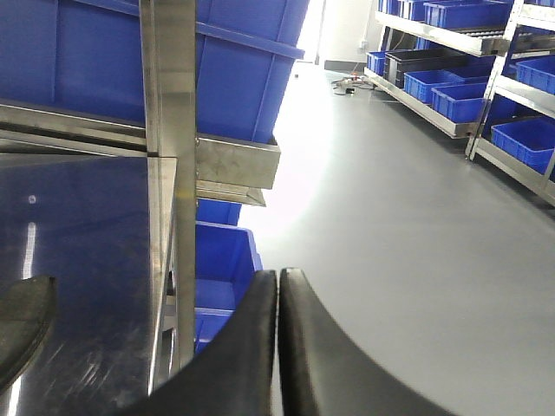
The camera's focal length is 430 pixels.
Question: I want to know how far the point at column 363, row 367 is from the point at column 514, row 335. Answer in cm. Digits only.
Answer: 194.8

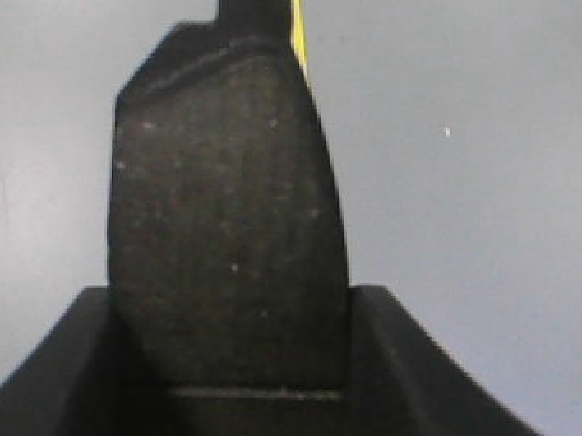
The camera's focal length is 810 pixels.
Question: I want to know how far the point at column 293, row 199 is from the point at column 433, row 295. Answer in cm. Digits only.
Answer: 110.1

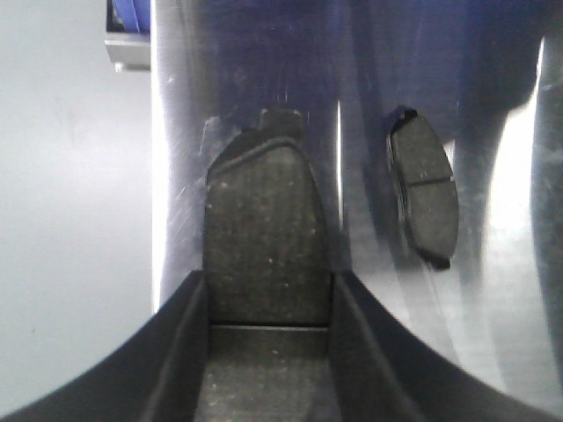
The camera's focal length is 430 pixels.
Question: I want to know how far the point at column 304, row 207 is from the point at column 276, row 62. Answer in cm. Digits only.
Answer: 23.8

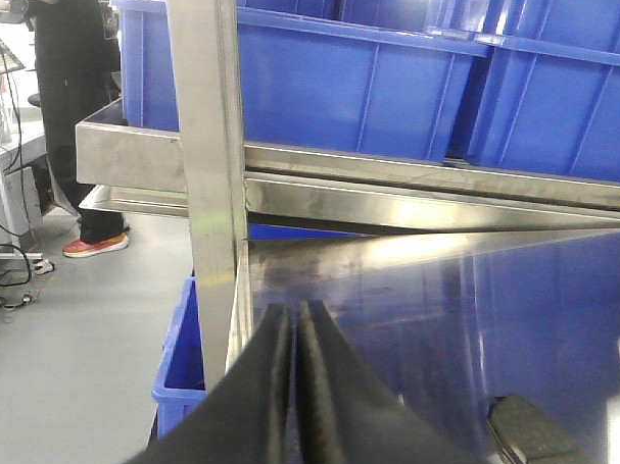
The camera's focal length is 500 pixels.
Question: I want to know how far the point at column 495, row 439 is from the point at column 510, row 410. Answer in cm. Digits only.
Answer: 2.6

